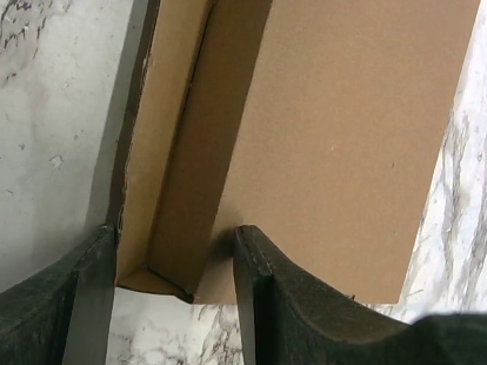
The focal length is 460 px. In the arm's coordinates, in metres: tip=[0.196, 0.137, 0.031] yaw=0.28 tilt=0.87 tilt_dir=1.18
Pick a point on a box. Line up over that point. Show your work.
Box: at (318, 10)
Spot straight below the gripper: (175, 233)
Offset right in the image ≈ 0.050 m
Offset up in the image ≈ 0.070 m
Image right, in the arm's axes = (cos(yaw), sin(yaw)) = (cos(0.28), sin(0.28)) = (0.961, 0.276)
Image up, in the arm's axes = (-sin(yaw), cos(yaw)) = (-0.276, 0.961)
Move = offset right · image right + offset up · image up = 0.050 · (0.961, 0.276) + 0.070 · (-0.276, 0.961) = (0.029, 0.081) m
New position = tip + move = (0.196, 0.137) + (0.029, 0.081) = (0.225, 0.218) m
Distance to move = √(0.029² + 0.081²) = 0.086 m
Lined up before moving (within 0.02 m)? 0.086 ≥ 0.02, so no
